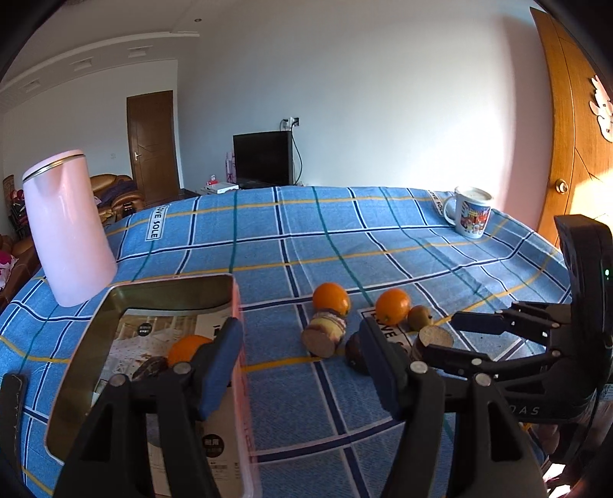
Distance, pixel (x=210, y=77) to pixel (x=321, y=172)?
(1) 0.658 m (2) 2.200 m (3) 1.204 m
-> 2
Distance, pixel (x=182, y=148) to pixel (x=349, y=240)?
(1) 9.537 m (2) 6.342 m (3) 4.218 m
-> 3
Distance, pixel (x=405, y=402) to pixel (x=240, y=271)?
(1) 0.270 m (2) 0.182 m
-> 1
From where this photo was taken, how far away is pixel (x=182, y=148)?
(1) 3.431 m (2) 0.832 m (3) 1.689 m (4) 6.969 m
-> 1
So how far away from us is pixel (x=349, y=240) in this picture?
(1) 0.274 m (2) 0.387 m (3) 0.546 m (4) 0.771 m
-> 2
